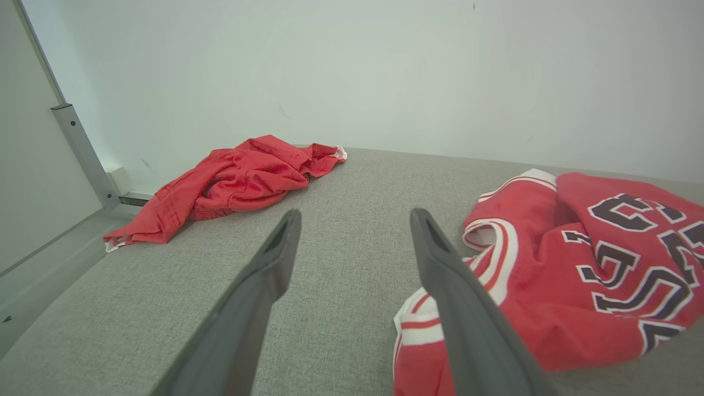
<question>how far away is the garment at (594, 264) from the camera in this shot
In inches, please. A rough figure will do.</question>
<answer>7 in</answer>
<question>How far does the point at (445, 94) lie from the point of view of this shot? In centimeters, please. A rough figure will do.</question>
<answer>59 cm</answer>
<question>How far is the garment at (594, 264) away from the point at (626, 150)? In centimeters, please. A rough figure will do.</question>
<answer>63 cm</answer>
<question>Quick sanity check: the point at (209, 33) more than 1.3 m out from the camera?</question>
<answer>nope</answer>
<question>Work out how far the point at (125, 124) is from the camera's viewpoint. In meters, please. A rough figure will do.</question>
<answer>0.74 m</answer>
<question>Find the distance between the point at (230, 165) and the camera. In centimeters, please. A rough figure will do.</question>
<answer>32 cm</answer>
